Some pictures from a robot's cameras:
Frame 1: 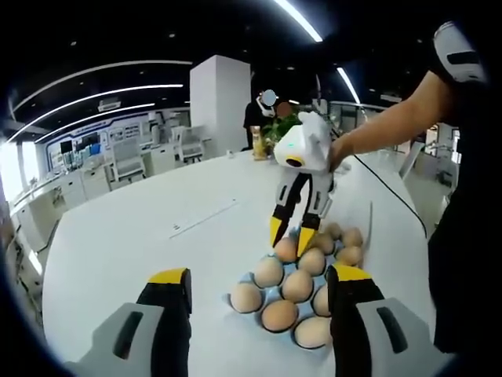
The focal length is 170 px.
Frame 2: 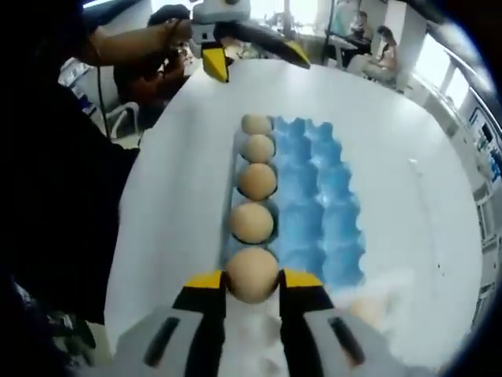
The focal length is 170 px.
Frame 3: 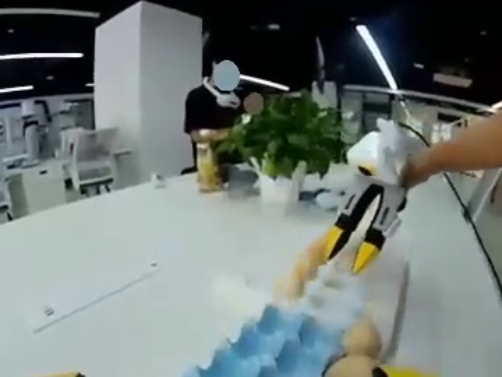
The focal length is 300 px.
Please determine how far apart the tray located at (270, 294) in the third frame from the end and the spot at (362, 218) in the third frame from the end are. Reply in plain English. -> 33 centimetres or so.
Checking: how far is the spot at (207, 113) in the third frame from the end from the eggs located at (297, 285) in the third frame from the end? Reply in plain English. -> Somewhere around 335 centimetres.
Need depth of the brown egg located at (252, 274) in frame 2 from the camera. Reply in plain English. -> 9 centimetres.
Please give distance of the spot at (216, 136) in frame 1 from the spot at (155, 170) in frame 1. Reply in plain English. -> Approximately 130 centimetres.
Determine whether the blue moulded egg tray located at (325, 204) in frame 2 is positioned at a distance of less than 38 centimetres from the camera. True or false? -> true
